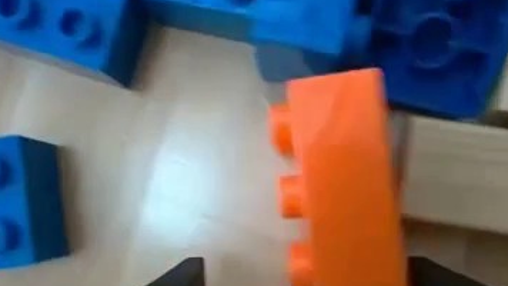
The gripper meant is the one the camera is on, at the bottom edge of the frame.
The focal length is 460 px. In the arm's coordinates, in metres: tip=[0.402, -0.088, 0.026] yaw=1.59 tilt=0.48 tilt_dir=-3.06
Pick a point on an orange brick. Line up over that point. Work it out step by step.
Orange brick: pixel (350, 225)
Going straight down, the gripper lands at: (303, 280)
Offset right in the picture ≈ 0.008 m
Offset up in the picture ≈ 0.012 m
Picture right, in the arm's axes = (cos(yaw), sin(yaw)) = (cos(1.59), sin(1.59)) = (-0.019, 1.000)
Picture up, in the arm's axes = (-sin(yaw), cos(yaw)) = (-1.000, -0.019)
Move = offset right · picture right + offset up · picture up = 0.008 · (-0.019, 1.000) + 0.012 · (-1.000, -0.019) = (-0.012, 0.008) m
New position = tip + move = (0.402, -0.088) + (-0.012, 0.008) = (0.390, -0.080) m
Distance to move = √((-0.012)² + 0.008²) = 0.014 m
Lined up before the move (within 0.02 m)? 0.014 < 0.02, so yes
